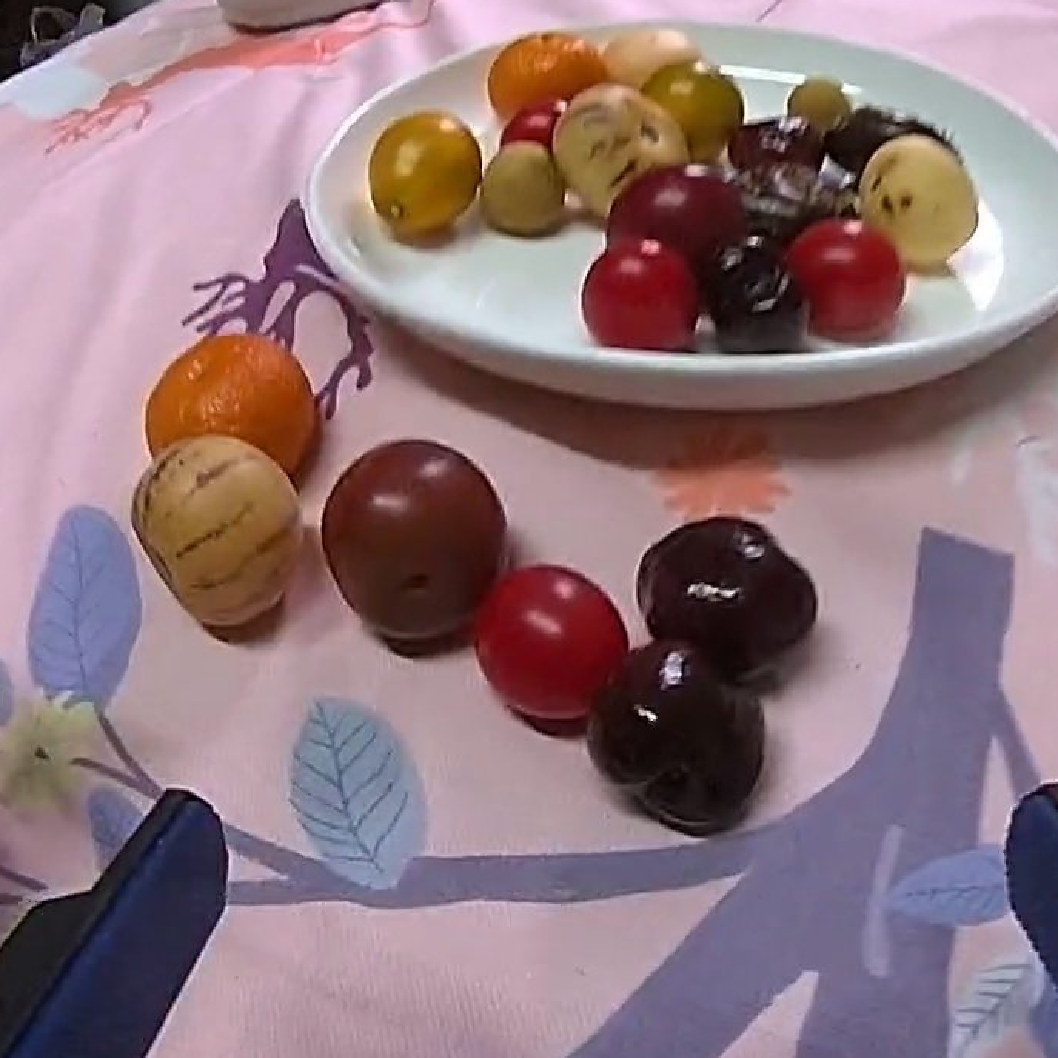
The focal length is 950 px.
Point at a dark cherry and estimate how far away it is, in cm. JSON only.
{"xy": [673, 735], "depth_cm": 15.6}
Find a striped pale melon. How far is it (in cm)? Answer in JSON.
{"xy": [211, 513], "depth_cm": 18.3}
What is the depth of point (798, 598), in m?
0.18
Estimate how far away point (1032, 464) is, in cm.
22.5
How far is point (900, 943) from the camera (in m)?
0.15
